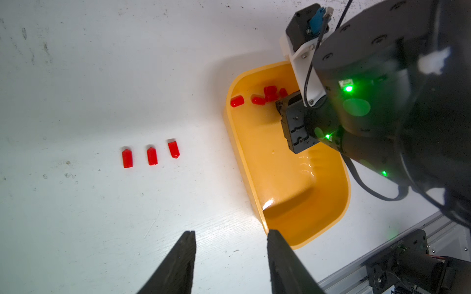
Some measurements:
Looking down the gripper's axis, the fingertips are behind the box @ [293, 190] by 6.9 in.
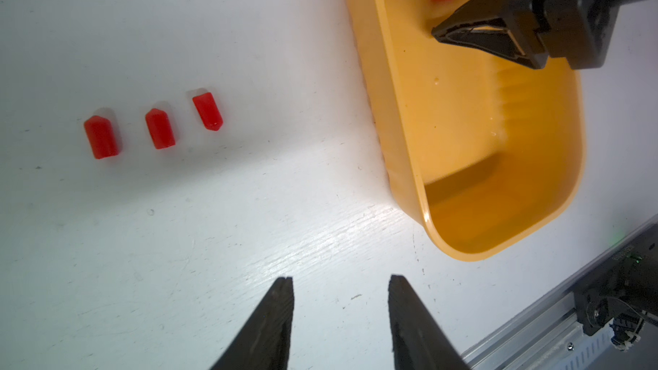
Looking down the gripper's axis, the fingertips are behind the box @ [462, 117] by 6.3 in.
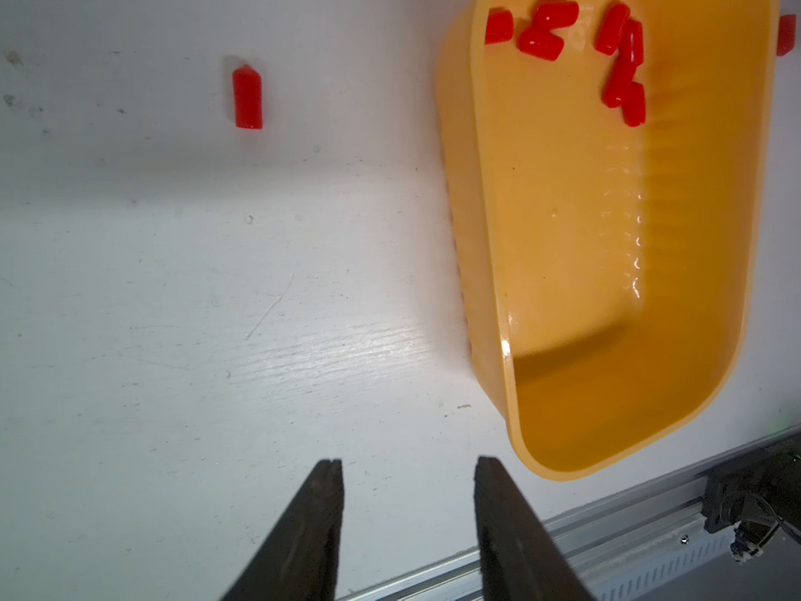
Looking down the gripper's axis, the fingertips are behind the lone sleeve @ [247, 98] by 4.4 in.
